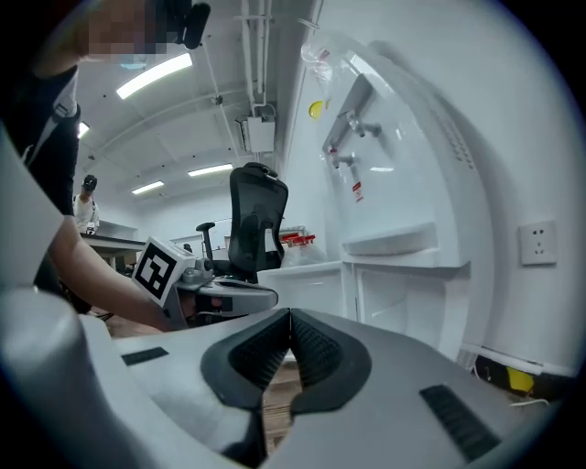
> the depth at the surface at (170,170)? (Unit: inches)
Around 117.0 in.
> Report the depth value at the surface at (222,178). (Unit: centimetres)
Around 389.6 cm.
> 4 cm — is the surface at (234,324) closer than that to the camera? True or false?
False.
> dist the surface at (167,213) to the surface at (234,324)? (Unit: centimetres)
Around 577.3 cm.
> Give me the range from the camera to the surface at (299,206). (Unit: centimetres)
Around 200.2 cm.
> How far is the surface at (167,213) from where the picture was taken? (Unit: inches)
Around 148.4 in.
